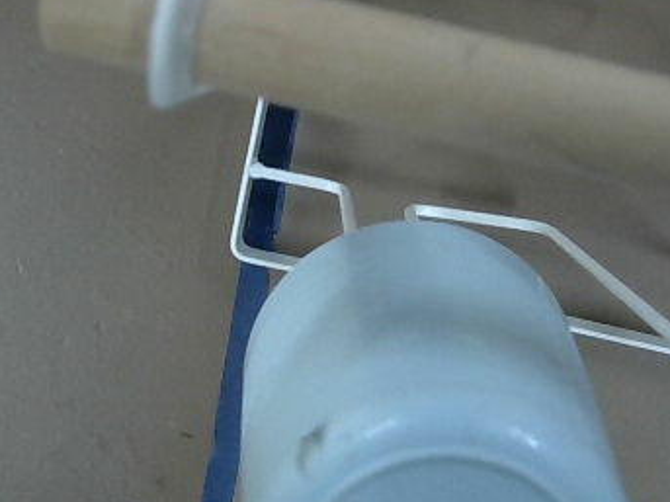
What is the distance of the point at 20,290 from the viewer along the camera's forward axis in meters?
0.288

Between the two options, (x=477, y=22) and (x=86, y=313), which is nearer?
(x=477, y=22)

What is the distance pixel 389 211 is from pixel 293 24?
18.2 centimetres

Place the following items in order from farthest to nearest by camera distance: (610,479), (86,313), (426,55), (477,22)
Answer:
1. (86,313)
2. (477,22)
3. (610,479)
4. (426,55)

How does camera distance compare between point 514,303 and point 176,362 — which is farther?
point 176,362

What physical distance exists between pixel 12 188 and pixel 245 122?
0.246ft

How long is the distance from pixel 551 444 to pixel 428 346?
0.023 metres

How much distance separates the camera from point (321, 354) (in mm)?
150

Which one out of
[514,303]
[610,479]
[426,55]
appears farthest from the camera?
[514,303]

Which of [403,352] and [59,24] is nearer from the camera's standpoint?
[59,24]

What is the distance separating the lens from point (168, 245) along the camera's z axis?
28.3 centimetres

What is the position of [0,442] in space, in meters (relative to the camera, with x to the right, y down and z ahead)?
(-0.107, 0.061, 0.298)

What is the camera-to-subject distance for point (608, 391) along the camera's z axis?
288 millimetres

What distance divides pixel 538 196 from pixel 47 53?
0.155 meters

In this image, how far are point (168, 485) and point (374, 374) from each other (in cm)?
18.4

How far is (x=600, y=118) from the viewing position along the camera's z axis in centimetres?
9.9

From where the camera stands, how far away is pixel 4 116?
0.908 ft

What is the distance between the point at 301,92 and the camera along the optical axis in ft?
0.331

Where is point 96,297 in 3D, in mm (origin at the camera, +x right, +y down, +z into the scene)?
(-75, 15, 287)

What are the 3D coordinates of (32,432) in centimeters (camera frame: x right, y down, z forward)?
(-9.7, 5.8, 29.7)

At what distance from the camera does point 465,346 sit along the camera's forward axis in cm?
14.0

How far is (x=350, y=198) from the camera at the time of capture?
27.7cm

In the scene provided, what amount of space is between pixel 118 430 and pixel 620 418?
160 mm
